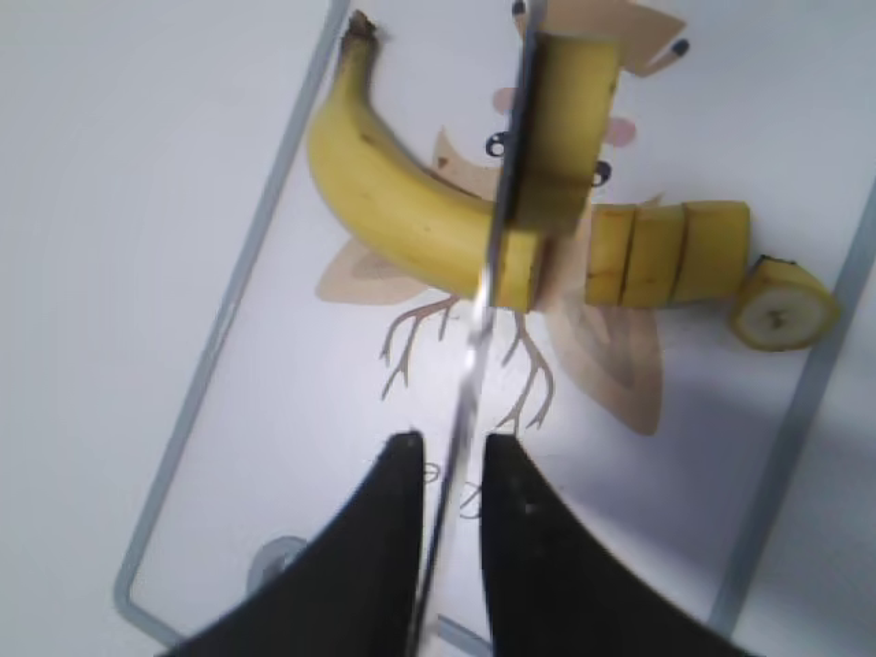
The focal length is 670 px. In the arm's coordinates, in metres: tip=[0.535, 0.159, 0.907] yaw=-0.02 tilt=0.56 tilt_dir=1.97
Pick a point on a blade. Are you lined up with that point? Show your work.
Blade: at (479, 336)
Spot straight below the gripper: (539, 448)
Error right in the image ~ -0.021 m
Error up in the image ~ 0.041 m
Image right, in the arm's axes = (cos(yaw), sin(yaw)) = (cos(-0.02), sin(-0.02)) = (1.000, -0.020)
Image up, in the arm's axes = (-sin(yaw), cos(yaw)) = (0.020, 1.000)
Move = error right * image right + error up * image up = -0.021 * (1.000, -0.020) + 0.041 * (0.020, 1.000) = (-0.020, 0.041) m
New position = tip + move = (0.535, 0.159) + (-0.020, 0.041) = (0.515, 0.200) m
Distance to move = sqrt((-0.020)**2 + 0.041**2) = 0.046 m
Lined up (within 0.02 m)? 0.046 >= 0.02, so no
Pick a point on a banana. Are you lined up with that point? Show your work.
Banana: at (783, 311)
Spot straight below the gripper: (539, 448)
Error right in the image ~ 0.078 m
Error up in the image ~ 0.045 m
Image right, in the arm's axes = (cos(yaw), sin(yaw)) = (cos(-0.02), sin(-0.02)) = (1.000, -0.020)
Image up, in the arm's axes = (-sin(yaw), cos(yaw)) = (0.020, 1.000)
Move = error right * image right + error up * image up = 0.078 * (1.000, -0.020) + 0.045 * (0.020, 1.000) = (0.079, 0.043) m
New position = tip + move = (0.535, 0.159) + (0.079, 0.043) = (0.614, 0.202) m
Distance to move = sqrt(0.079**2 + 0.043**2) = 0.090 m
Lined up (within 0.02 m)? 0.090 >= 0.02, so no
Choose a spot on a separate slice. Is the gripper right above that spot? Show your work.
Separate slice: at (659, 226)
Spot straight below the gripper: (539, 448)
Error right in the image ~ 0.042 m
Error up in the image ~ 0.069 m
Image right, in the arm's axes = (cos(yaw), sin(yaw)) = (cos(-0.02), sin(-0.02)) = (1.000, -0.020)
Image up, in the arm's axes = (-sin(yaw), cos(yaw)) = (0.020, 1.000)
Move = error right * image right + error up * image up = 0.042 * (1.000, -0.020) + 0.069 * (0.020, 1.000) = (0.043, 0.068) m
New position = tip + move = (0.535, 0.159) + (0.043, 0.068) = (0.578, 0.227) m
Distance to move = sqrt(0.043**2 + 0.068**2) = 0.080 m
Lined up (within 0.02 m)? 0.080 >= 0.02, so no
